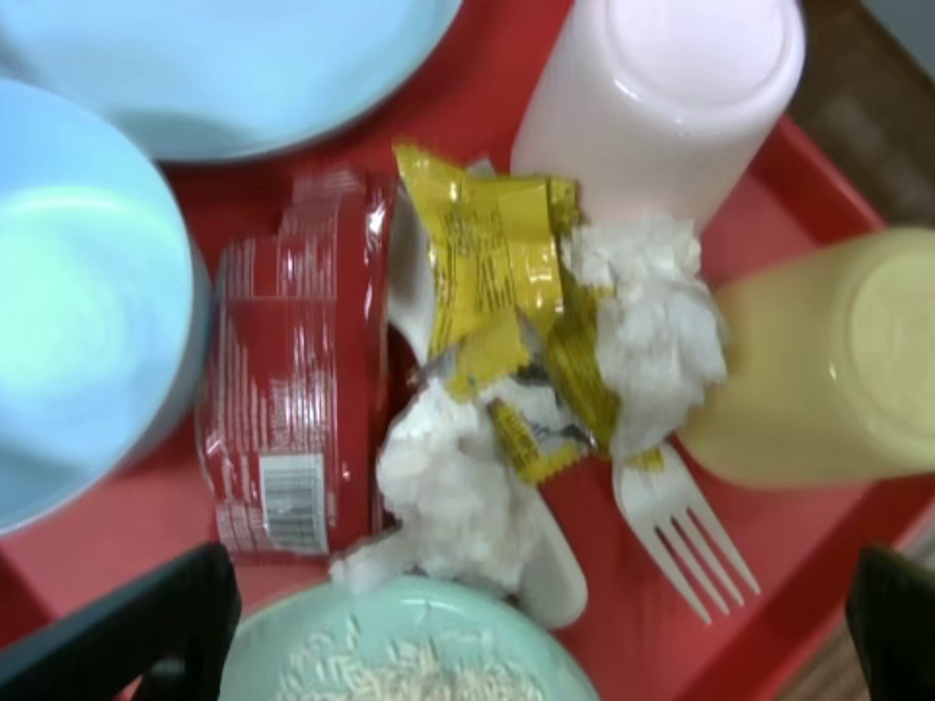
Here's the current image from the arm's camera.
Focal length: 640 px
Operator: The red tray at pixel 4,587 is the target. How far do I shift sideways and vertically to align?
Robot: 0.158 m left and 0.069 m down
Operator: Determine whether the light blue bowl at pixel 65,271 is positioned to the right of the gripper in the frame. Reply YES or NO.
Robot: NO
Operator: What's the approach distance from the fingertips to the red tray?
Robot: Roughly 0.062 m
